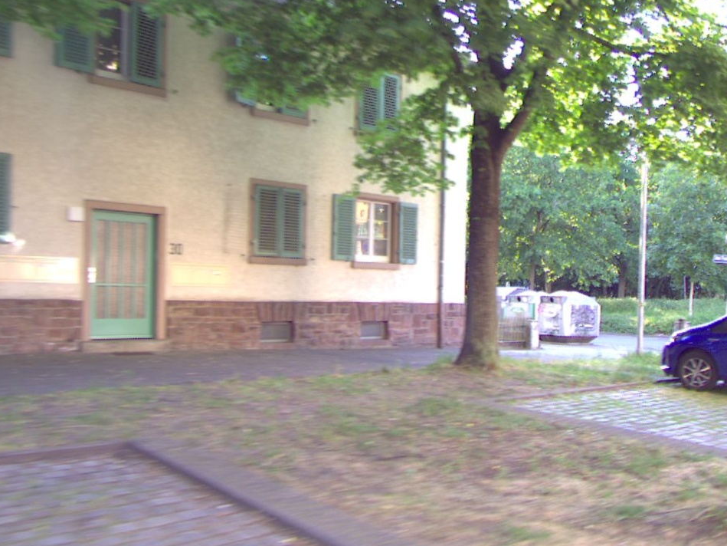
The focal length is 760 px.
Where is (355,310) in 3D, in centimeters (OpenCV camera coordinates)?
(-15, 80, 1645)

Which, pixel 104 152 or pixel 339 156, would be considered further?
pixel 339 156

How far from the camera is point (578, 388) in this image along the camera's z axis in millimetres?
10362

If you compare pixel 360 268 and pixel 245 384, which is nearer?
pixel 245 384

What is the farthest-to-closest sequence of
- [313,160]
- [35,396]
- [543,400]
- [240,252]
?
1. [313,160]
2. [240,252]
3. [543,400]
4. [35,396]

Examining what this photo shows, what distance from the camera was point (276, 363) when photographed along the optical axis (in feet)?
40.1

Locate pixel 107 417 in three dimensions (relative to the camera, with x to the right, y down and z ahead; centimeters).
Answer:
(-240, 132, 725)

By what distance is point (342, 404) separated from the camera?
8.41m

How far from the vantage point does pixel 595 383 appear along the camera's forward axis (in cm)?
1081

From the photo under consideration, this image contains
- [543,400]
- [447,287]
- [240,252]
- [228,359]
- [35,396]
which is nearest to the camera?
[35,396]

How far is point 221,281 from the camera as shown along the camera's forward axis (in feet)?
47.5

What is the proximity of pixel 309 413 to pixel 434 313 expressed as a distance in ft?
34.1

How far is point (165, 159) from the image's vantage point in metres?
13.8

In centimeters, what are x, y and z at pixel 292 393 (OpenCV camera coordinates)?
(-83, 137, 899)

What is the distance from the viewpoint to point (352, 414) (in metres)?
7.56

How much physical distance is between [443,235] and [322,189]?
3.57 m

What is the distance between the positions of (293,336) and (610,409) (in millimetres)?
7915

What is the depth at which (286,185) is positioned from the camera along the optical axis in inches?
607

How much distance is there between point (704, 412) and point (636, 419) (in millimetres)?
1216

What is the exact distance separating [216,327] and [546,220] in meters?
29.0

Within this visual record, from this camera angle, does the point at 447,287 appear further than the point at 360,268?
Yes

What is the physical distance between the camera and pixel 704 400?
9.80 metres

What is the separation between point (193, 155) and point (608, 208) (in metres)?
36.7
